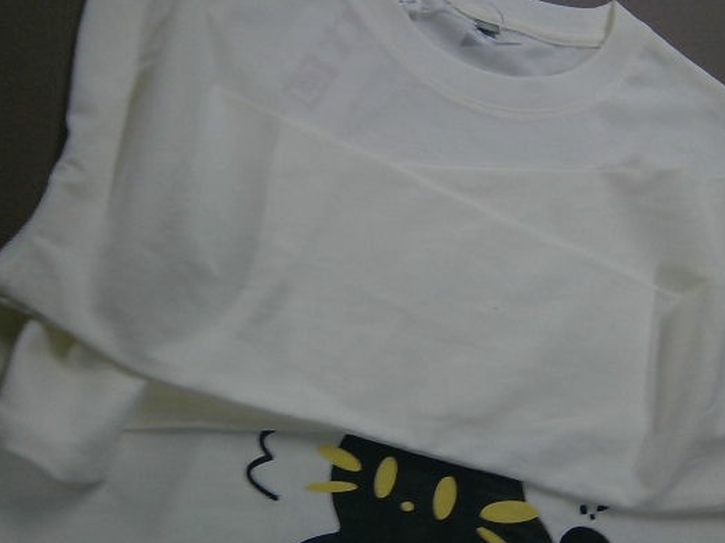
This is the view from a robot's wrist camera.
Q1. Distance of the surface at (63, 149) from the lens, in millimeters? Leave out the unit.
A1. 294

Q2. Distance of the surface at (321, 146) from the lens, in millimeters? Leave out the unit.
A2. 333

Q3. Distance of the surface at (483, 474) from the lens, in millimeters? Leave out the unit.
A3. 312

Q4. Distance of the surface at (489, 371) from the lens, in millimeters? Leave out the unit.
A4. 320

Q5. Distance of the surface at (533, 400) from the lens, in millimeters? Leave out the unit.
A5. 322

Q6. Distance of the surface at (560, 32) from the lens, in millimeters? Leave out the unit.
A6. 394

